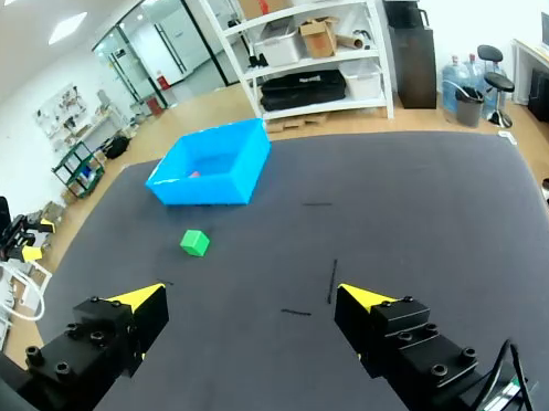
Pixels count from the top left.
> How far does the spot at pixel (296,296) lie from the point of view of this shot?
266 mm
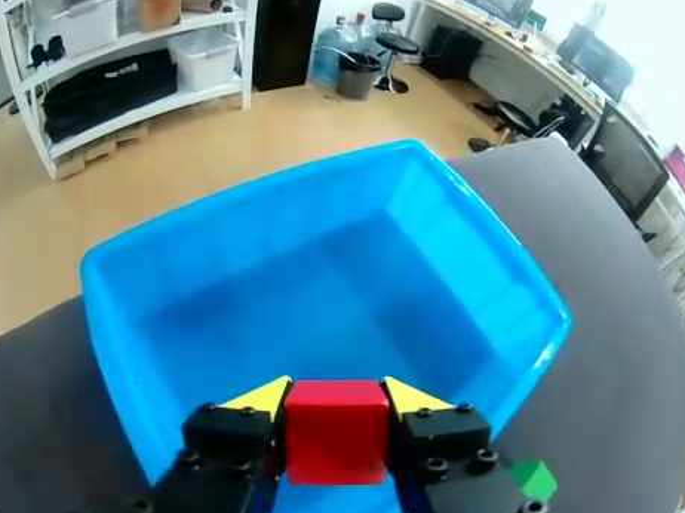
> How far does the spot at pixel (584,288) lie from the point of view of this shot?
281 mm
